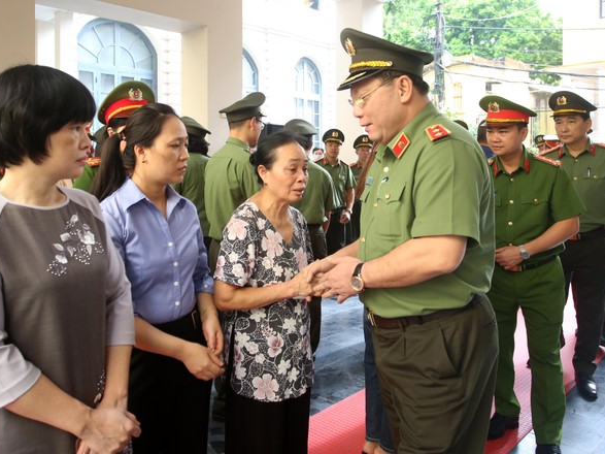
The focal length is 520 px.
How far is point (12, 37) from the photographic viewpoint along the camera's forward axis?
4407mm

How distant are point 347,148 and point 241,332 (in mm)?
7023

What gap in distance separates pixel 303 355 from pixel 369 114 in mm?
912

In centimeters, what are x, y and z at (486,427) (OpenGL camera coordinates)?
(63, -68, -178)

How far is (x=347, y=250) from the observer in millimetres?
2064

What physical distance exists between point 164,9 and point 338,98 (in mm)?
3712

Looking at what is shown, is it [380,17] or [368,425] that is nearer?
[368,425]

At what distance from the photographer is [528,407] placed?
3.27 m

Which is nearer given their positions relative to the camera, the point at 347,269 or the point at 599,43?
the point at 347,269

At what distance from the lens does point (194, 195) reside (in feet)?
13.9

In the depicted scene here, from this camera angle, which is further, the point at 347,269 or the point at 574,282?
the point at 574,282

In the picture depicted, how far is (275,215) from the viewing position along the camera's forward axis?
200 centimetres

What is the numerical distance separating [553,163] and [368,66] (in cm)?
147

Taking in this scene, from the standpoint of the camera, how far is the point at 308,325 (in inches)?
80.6

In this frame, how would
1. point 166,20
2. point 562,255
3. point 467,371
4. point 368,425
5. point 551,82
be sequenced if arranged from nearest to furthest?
1. point 467,371
2. point 368,425
3. point 562,255
4. point 166,20
5. point 551,82

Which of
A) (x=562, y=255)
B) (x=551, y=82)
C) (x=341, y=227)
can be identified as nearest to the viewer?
(x=562, y=255)

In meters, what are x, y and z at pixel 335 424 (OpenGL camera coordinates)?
(0.19, -1.14, -3.01)

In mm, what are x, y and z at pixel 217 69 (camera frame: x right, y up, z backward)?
(-999, 1855, -6111)

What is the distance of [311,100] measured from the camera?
573 inches

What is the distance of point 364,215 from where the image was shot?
184 cm

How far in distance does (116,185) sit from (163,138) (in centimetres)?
32

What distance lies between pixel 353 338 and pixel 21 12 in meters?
4.05

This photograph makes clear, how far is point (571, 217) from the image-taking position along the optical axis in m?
2.63
